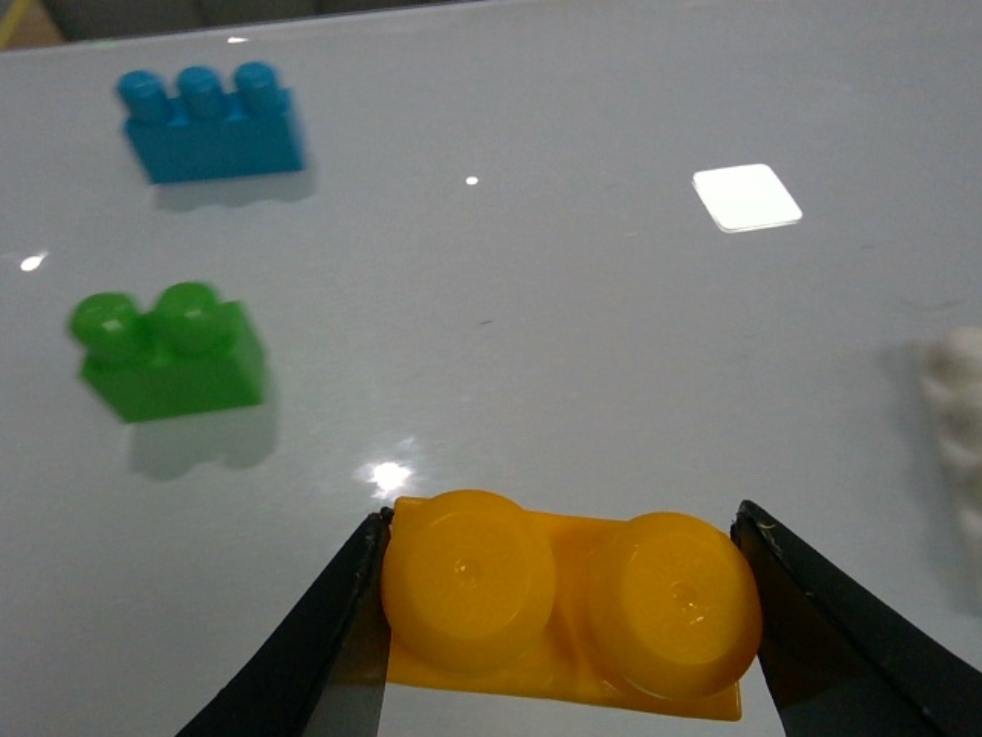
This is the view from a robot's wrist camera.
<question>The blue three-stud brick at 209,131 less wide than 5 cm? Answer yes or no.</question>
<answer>no</answer>
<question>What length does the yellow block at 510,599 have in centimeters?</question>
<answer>Roughly 5.2 cm at its longest.</answer>
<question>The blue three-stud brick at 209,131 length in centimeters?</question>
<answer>That's around 9.7 cm.</answer>
